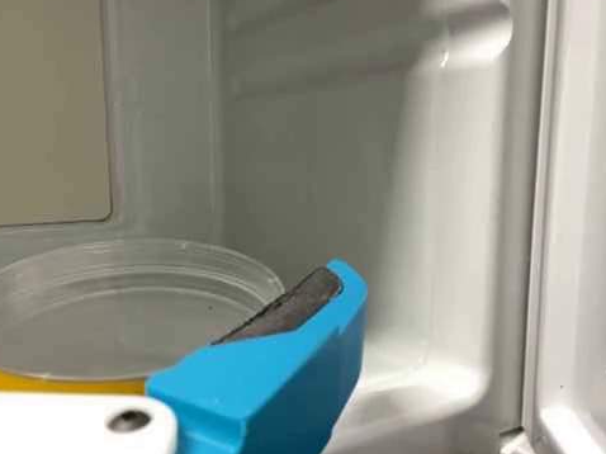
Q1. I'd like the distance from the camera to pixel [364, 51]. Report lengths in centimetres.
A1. 27.4 cm

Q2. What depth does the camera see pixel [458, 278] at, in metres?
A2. 0.232 m

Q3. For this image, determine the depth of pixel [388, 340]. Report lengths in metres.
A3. 0.271 m

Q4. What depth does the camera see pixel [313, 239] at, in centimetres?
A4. 32.9 cm

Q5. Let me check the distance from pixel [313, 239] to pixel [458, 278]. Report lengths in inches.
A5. 4.5 in

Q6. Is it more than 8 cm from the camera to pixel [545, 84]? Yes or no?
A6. yes

